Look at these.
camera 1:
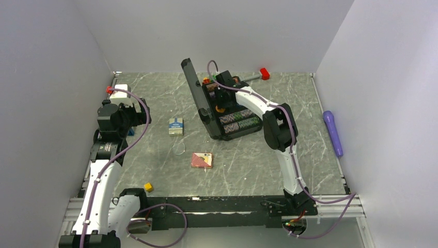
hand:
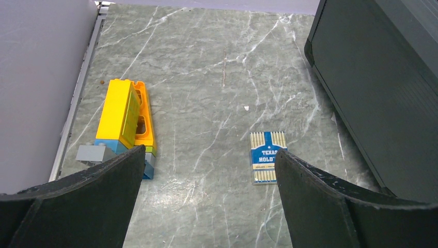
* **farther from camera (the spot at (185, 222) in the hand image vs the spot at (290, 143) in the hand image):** The spot at (290, 143) in the hand image.
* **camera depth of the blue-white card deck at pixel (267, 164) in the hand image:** 38.0 centimeters.
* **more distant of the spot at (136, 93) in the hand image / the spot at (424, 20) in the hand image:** The spot at (136, 93) in the hand image.
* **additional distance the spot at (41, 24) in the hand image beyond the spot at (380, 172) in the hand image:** 5.3 centimeters.
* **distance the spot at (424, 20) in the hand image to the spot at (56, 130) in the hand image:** 54.7 centimeters.
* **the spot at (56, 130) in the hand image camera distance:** 41.2 centimeters.
